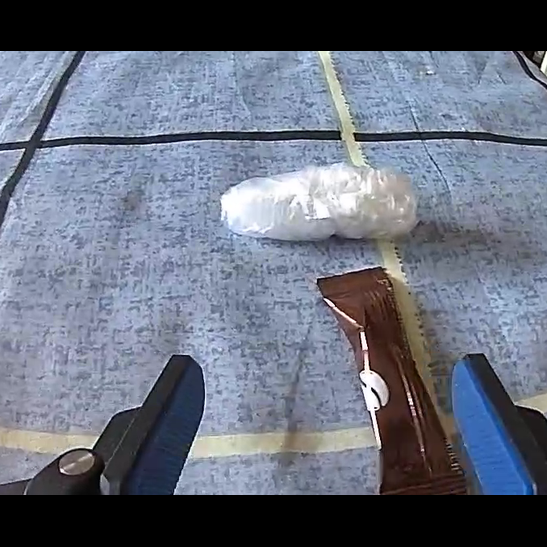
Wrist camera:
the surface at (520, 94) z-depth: 27.9 cm.
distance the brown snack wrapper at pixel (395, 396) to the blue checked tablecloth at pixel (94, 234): 13.2 cm.
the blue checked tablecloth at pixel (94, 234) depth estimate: 19.5 cm.
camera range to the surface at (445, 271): 18.7 cm.
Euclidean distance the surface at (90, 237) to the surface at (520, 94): 27.0 cm.
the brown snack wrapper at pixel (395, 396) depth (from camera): 14.6 cm.
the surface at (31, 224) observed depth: 19.8 cm.
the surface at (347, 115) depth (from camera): 25.5 cm.
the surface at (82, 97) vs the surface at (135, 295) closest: The surface at (135, 295).
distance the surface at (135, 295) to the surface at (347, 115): 15.0 cm.
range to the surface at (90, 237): 19.4 cm.
